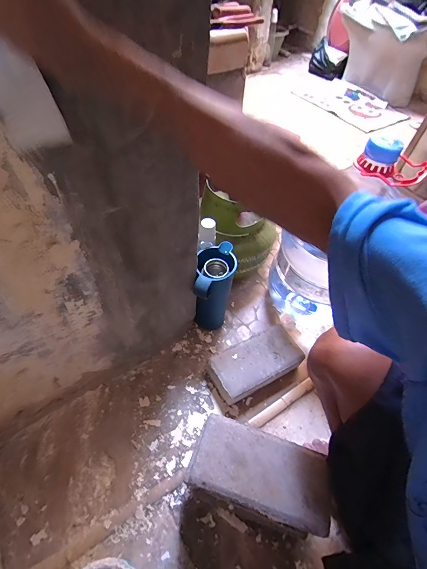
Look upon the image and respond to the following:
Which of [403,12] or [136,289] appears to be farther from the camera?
[403,12]

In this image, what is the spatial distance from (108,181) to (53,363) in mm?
354

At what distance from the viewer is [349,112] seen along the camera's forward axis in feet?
5.69

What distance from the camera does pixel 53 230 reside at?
347 mm

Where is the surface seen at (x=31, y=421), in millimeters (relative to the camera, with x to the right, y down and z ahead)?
(-363, 273, 595)

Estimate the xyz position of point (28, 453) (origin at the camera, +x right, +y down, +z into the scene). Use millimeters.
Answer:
(-361, 330, 583)

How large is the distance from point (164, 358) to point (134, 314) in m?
0.21

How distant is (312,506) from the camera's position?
0.43 m

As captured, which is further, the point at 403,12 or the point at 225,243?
the point at 403,12

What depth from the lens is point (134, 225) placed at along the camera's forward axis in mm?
406

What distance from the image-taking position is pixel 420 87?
5.864ft

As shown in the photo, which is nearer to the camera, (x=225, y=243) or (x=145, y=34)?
(x=145, y=34)

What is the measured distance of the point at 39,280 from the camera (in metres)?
0.38

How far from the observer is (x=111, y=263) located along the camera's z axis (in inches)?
17.07

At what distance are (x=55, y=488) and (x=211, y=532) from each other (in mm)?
306

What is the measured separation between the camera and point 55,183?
313 mm

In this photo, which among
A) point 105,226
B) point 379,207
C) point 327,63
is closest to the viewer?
point 379,207

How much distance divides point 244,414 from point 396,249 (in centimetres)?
56.0

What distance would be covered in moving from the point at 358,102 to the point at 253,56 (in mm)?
764

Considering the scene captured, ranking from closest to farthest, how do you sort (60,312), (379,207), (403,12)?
(379,207) → (60,312) → (403,12)

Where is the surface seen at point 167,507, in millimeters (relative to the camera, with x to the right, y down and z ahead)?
(-88, 424, 566)

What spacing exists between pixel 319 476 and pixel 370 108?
2.05m

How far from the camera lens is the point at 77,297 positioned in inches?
17.50
